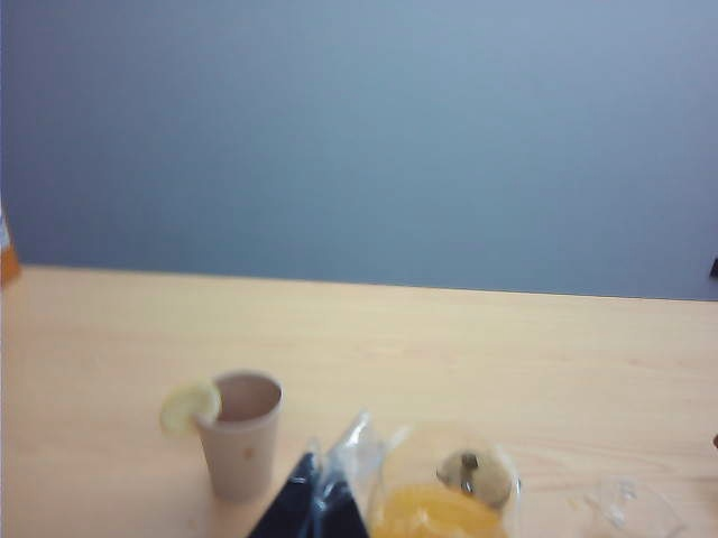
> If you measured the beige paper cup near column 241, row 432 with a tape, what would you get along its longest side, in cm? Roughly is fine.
Around 11 centimeters, longest side.
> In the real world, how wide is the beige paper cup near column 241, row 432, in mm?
Best guess: 63 millimeters.
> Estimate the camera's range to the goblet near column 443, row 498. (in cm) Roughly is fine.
It's about 28 centimeters away.
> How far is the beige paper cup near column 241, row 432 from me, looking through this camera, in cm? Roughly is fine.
41 centimeters.
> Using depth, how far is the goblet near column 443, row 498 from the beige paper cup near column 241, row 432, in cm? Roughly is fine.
Looks like 19 centimeters.
